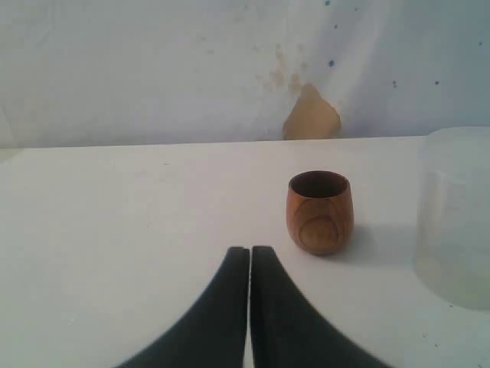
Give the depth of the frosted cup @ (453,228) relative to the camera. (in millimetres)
443 millimetres
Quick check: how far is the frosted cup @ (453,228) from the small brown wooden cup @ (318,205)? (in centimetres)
17.9 centimetres
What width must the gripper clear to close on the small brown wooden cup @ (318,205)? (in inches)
2.8 inches
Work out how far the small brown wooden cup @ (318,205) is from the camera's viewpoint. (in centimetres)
38.6 centimetres
